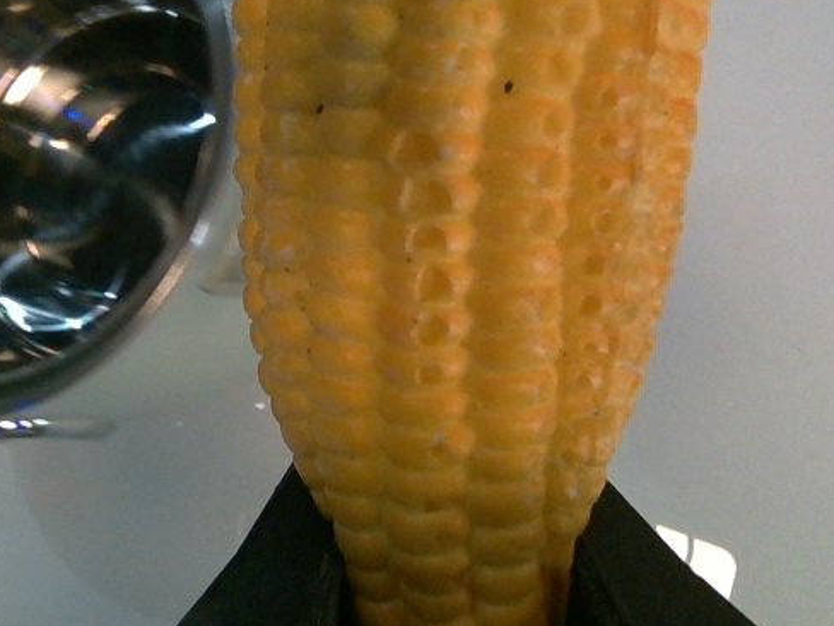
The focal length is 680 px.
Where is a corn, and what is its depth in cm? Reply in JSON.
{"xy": [472, 14], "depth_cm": 6.0}
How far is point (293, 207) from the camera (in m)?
0.067
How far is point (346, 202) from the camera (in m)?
0.064
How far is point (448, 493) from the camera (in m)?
0.065
